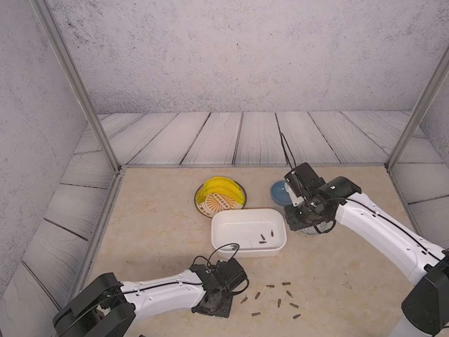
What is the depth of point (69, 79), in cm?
93.5
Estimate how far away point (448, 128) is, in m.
0.94
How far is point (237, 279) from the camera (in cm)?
70.7
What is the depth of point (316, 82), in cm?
99.3
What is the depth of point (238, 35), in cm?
88.0
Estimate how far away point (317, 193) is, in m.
0.58
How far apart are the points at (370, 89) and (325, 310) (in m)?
0.75
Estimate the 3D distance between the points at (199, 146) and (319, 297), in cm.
71.7
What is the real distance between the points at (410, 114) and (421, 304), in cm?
84.6
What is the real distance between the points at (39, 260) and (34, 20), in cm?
65.3
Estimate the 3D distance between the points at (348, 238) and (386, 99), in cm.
51.2
